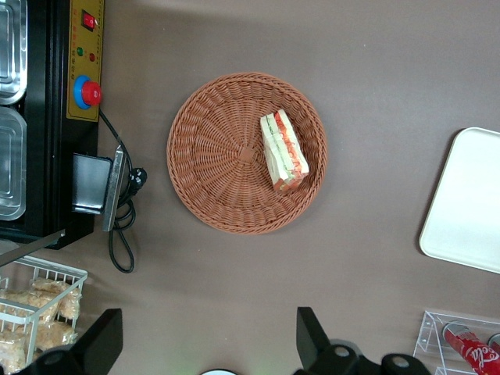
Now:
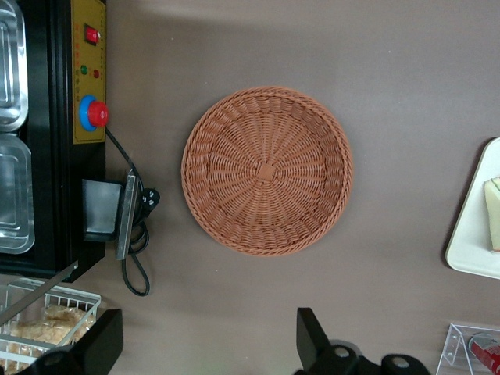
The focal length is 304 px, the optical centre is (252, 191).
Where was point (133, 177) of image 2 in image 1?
[121, 153]
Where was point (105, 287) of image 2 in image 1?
[92, 263]
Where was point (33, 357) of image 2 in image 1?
[19, 317]
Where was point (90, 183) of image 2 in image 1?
[81, 159]
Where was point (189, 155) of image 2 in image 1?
[174, 135]
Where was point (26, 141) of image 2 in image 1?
[23, 113]
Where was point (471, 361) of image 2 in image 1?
[444, 348]
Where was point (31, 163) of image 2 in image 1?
[26, 135]
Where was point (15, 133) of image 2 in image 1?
[13, 106]
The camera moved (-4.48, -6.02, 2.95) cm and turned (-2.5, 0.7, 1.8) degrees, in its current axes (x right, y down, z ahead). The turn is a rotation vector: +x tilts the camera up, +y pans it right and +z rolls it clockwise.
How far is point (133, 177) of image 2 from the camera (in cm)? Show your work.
In image 1: (121, 153)
Lens distortion: small
Without the rotation = (121, 153) rotated by (2.5, -0.7, -1.8) degrees = (114, 143)
Disparity in y = 143 - 177 = -34 px
Pixels from centre = 143 - 191 = -48 px
Depth = (focal length * move down - pixels from centre * move ahead) / disparity = (304 * (-6.02) - (-48) * 2.95) / (-34) = (-1830.08 - (-141.6)) / (-34) = -1688.48 / (-34) = 49.7 cm
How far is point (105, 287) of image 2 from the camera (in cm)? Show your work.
In image 1: (92, 263)
Lens distortion: small
Without the rotation = (92, 263) rotated by (2.5, -0.7, -1.8) degrees = (91, 255)
Disparity in y = 255 - 287 = -32 px
Pixels from centre = 255 - 191 = 64 px
Depth = (focal length * move down - pixels from centre * move ahead) / disparity = (304 * (-6.02) - 64 * 2.95) / (-32) = (-1830.08 - 188.8) / (-32) = -2018.88 / (-32) = 63.1 cm
